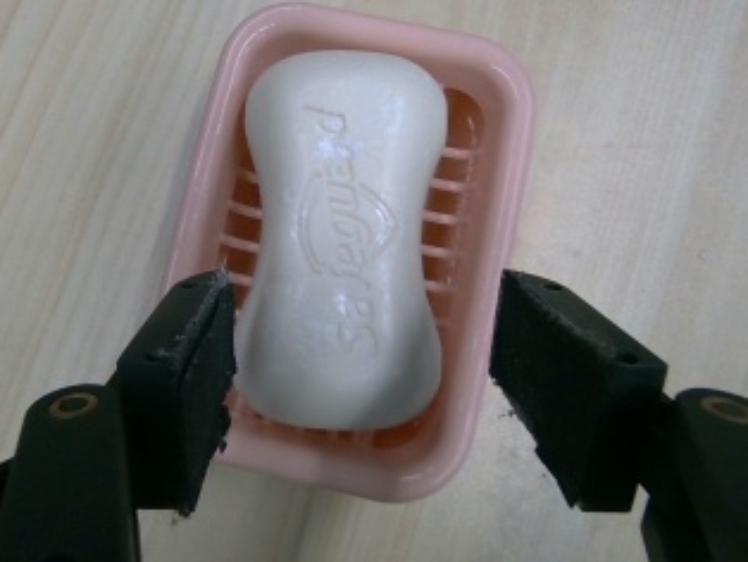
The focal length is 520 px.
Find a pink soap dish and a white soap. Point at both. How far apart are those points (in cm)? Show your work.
Pink soap dish: pixel (510, 144), depth ≈ 13.3 cm
White soap: pixel (346, 241), depth ≈ 11.6 cm
Offset in the image plane ≈ 5.1 cm
Depth offset = 13.3 - 11.6 = 1.7 cm
Distance = √(offset in the image plane² + depth offset²) = √(5.1² + 1.7²) = 5.4 cm
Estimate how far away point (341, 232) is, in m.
0.12
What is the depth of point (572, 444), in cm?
7.5
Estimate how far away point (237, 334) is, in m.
0.12
